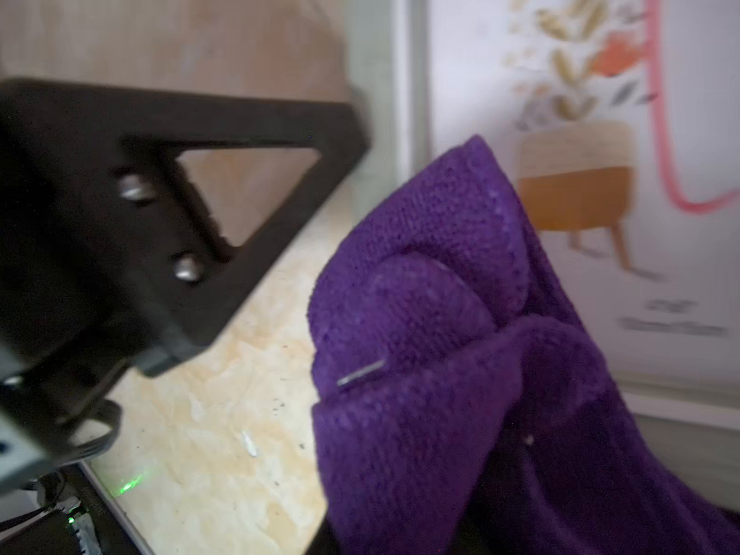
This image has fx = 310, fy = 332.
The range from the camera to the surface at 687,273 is 3.2 in.
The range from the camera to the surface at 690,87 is 3.0 in.
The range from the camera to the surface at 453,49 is 4.1 in.
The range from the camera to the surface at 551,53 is 3.6 in.
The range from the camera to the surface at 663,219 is 3.2 in.
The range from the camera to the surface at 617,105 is 3.3 in.
